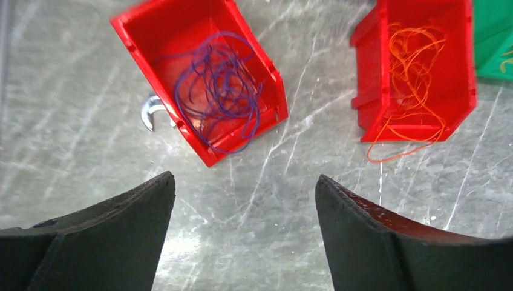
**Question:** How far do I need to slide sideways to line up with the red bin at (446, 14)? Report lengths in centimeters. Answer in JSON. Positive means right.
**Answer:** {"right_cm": 25}

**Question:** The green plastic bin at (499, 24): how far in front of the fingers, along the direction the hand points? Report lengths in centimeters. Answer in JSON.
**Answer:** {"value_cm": 27}

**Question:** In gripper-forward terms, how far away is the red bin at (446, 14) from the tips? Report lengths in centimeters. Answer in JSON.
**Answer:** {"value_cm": 26}

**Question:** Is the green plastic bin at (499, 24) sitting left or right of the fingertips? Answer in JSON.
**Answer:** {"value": "right"}

